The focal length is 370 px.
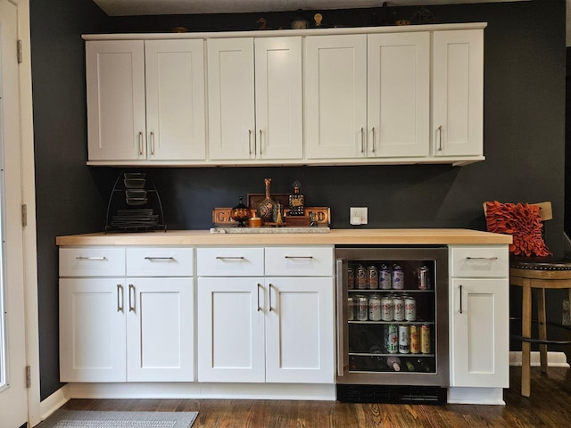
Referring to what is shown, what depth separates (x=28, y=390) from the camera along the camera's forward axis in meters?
1.97

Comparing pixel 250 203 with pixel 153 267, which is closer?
pixel 153 267

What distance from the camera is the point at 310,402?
222 centimetres

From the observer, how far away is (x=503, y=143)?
2.72 meters

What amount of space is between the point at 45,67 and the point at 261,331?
6.44 feet

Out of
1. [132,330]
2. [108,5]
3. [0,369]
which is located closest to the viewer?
[0,369]

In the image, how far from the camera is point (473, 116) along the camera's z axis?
7.86ft

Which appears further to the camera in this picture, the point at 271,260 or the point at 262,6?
the point at 262,6

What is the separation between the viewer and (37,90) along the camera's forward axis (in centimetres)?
207

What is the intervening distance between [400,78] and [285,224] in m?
1.24

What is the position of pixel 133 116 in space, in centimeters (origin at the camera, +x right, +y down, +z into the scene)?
(-102, -66, 251)

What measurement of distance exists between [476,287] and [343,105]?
4.49ft

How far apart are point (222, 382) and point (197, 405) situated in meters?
0.18

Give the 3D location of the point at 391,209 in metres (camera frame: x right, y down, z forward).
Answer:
(0.79, -0.03, 2.79)

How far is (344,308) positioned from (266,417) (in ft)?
2.42

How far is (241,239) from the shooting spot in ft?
7.17

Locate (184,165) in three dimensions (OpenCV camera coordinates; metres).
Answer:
(-0.69, -0.33, 2.56)

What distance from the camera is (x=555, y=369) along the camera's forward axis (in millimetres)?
2633

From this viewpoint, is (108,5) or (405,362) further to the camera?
(108,5)

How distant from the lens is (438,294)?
7.06 ft

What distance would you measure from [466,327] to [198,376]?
1.58 meters

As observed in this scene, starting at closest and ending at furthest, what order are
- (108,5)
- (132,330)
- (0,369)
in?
(0,369) < (132,330) < (108,5)

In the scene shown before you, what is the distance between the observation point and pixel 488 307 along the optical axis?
2.13 metres
